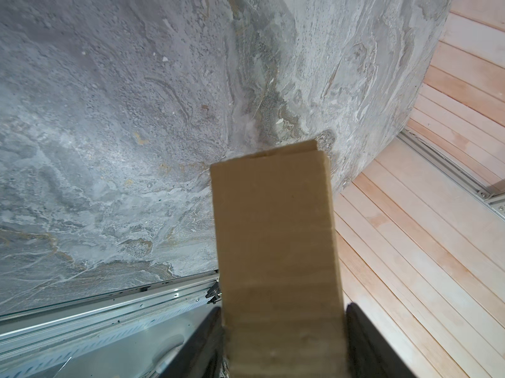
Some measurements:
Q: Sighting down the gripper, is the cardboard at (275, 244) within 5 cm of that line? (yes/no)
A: yes
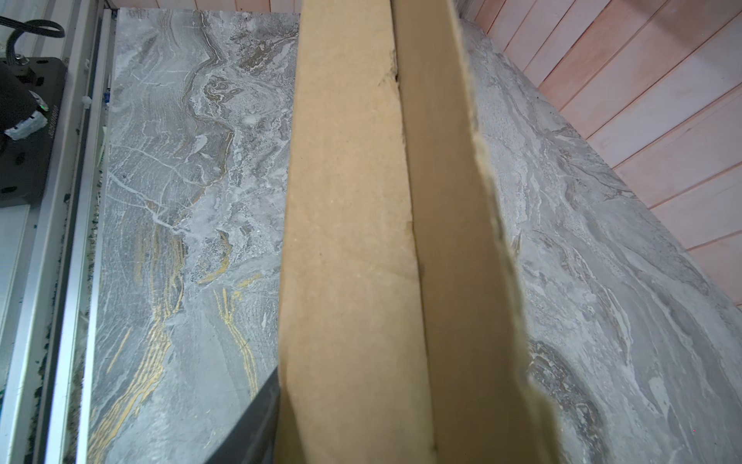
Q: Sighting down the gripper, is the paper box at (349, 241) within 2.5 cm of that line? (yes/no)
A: no
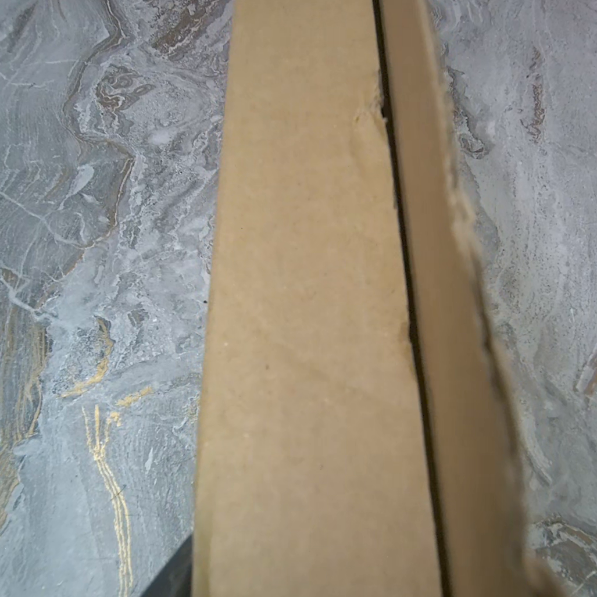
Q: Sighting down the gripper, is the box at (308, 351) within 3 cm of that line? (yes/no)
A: no
